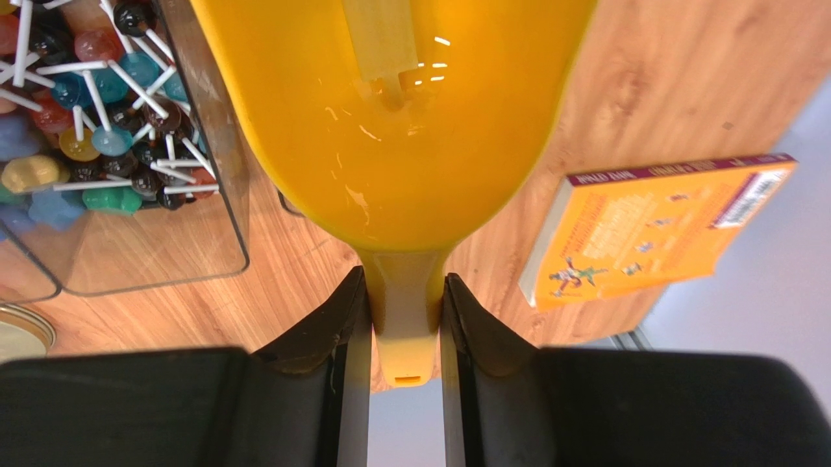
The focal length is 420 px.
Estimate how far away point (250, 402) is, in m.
0.041
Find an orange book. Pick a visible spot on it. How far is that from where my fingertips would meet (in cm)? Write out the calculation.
Where the fingertips would meet: pixel (408, 280), depth ≈ 14.9 cm
Orange book: pixel (654, 224), depth ≈ 33.6 cm
Forward = object depth − fingertip depth = 33.6 − 14.9 = 18.7 cm
Right of the fingertips ≈ 19.7 cm
Down from the fingertips ≈ -2.4 cm
Distance = √(forward² + right² + down²) = √(18.7² + 19.7² + (-2.4)²) = 27.3 cm
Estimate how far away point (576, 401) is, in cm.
3.6
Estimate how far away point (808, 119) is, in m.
0.308
